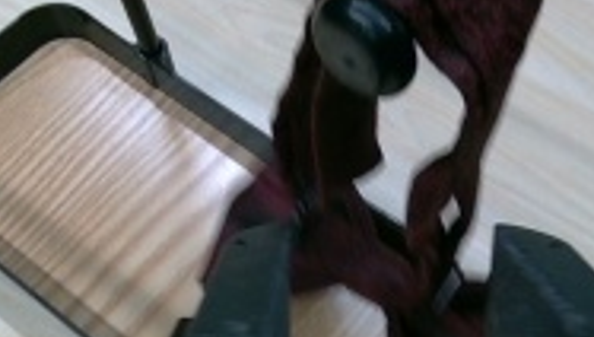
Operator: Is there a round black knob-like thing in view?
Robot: yes, near the top
Operator: What's the camera's distance to the surface at x=567, y=290?
Robot: 7.9 centimeters
Operator: What is the distance between the camera and the round peg knob located at x=366, y=39?
Robot: 7.8 centimeters
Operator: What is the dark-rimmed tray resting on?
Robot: a pale wood-look surface
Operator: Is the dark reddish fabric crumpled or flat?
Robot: crumpled
